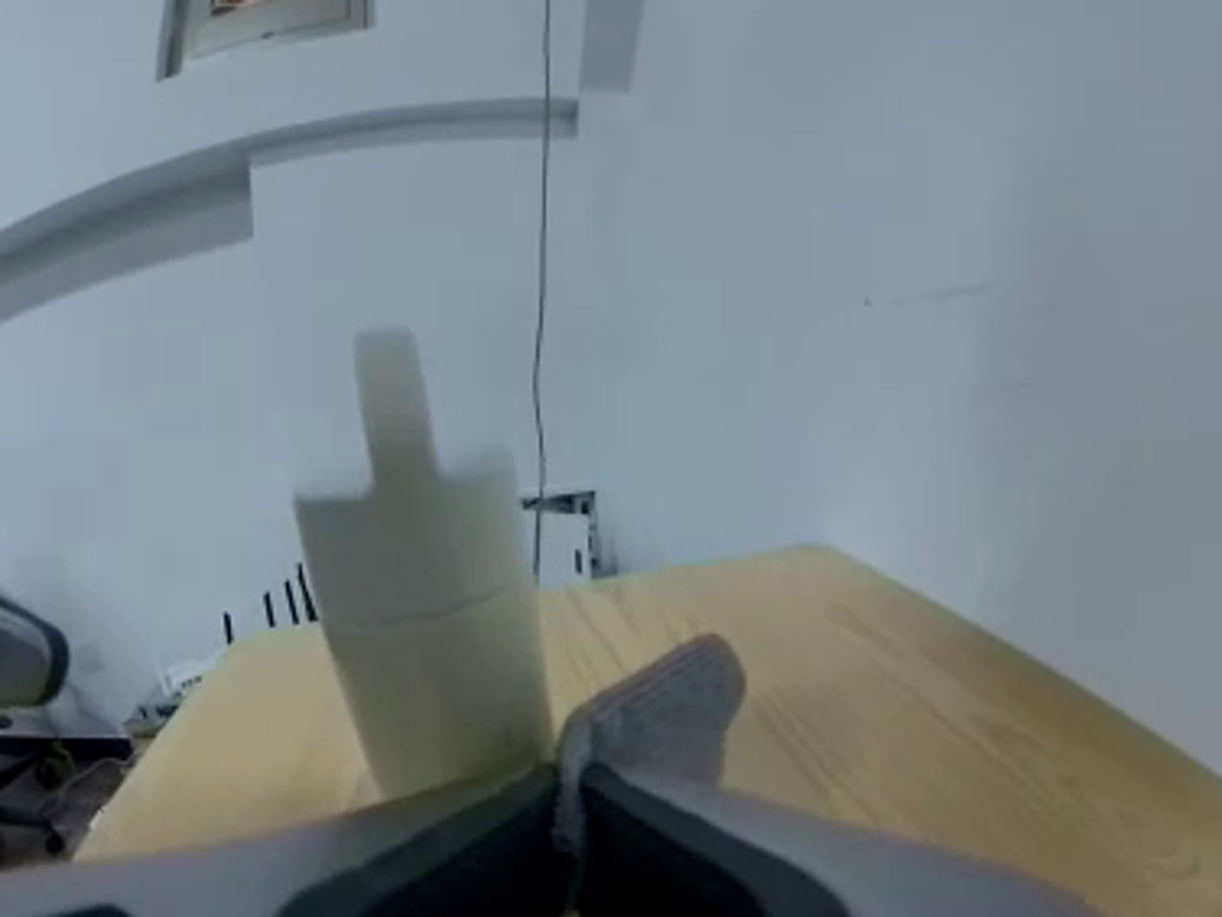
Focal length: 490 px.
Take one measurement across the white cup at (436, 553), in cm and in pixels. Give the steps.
Real size: about 5.0 cm
Edge pixels: (314, 579), (518, 537)
Size in the image = sqrt((518 - 314)^2 + (579 - 537)^2) = 208 px
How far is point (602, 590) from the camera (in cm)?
45.2
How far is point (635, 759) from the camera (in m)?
0.114
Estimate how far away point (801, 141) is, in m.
0.399
